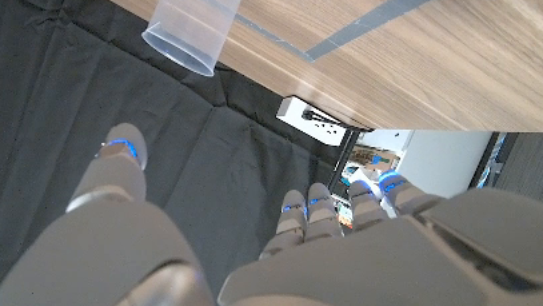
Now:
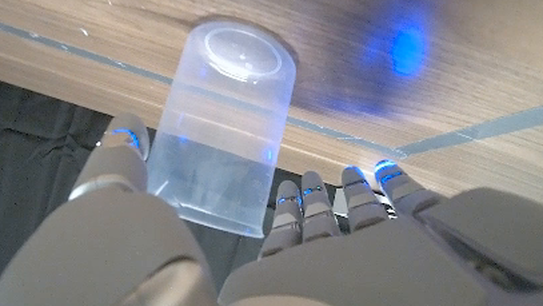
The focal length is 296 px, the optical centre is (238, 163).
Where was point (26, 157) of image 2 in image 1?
[21, 21]
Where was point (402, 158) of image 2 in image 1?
[311, 62]
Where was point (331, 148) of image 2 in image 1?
[273, 54]
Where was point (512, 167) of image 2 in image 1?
[364, 73]
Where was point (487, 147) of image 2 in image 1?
[347, 54]
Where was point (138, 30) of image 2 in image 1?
out of view
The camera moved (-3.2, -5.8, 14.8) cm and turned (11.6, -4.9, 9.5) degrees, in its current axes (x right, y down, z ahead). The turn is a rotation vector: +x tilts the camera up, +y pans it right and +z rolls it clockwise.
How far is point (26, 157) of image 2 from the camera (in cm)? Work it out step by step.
Same point in image 1: (21, 21)
Lens distortion: small, but non-square pixels can throw off triangulation
Depth by eye ≈ 58.8 cm
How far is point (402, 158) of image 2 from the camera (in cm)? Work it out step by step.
Same point in image 1: (311, 62)
Lens distortion: small, but non-square pixels can throw off triangulation
Depth by eye ≈ 29.3 cm
